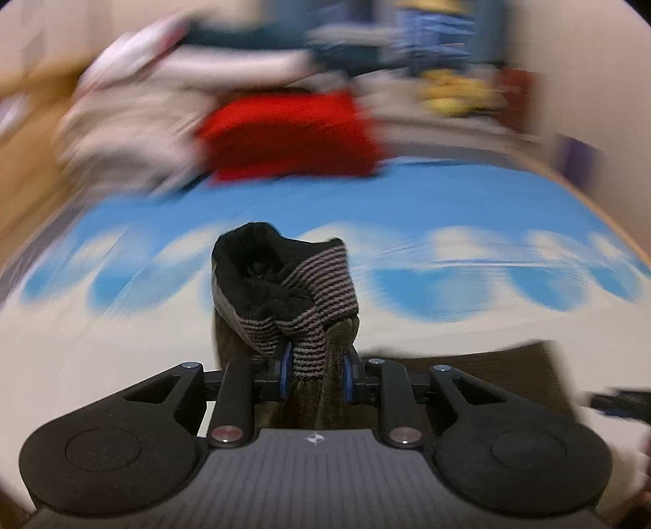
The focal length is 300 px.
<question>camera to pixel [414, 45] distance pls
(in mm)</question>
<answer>1648 mm</answer>
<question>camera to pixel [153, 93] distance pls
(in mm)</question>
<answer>752 mm</answer>
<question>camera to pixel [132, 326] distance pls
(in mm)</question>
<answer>452 mm</answer>
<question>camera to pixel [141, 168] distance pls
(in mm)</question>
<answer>832 mm</answer>
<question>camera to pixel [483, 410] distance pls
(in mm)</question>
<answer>63 mm</answer>
